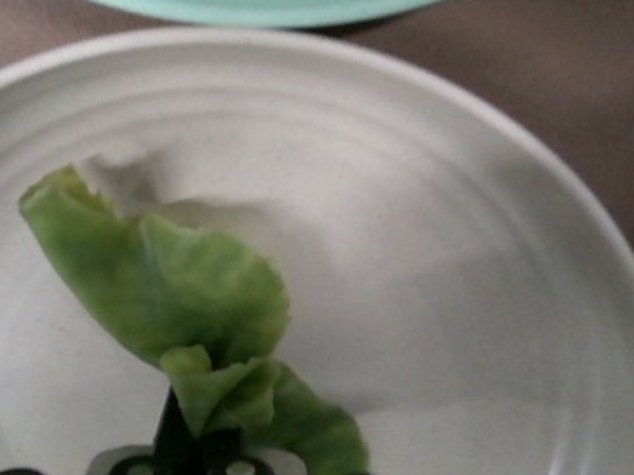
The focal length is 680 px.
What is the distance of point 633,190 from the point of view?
16.2 centimetres

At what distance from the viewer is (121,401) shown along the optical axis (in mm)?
163

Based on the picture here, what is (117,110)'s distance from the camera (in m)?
0.13

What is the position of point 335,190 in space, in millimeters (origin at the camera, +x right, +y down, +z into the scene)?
(4, -10, 145)

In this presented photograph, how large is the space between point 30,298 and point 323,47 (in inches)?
3.42

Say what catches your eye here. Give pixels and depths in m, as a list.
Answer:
- crumpled green lettuce (166,284): 0.141 m
- beige plate (469,284): 0.156 m

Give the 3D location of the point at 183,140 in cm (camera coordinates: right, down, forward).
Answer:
(-2.8, -2.0, 13.7)

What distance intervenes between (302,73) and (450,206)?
43mm

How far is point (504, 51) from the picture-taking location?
147 millimetres

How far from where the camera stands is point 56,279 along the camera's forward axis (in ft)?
0.48

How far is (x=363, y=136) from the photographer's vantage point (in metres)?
0.14

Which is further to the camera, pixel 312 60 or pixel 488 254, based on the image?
pixel 488 254

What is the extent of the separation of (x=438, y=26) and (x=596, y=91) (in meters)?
0.04

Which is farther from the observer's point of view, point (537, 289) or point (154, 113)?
point (537, 289)

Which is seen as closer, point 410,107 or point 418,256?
point 410,107

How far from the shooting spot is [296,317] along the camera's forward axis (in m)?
0.16

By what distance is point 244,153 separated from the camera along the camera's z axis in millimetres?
140

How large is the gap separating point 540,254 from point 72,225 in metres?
0.10
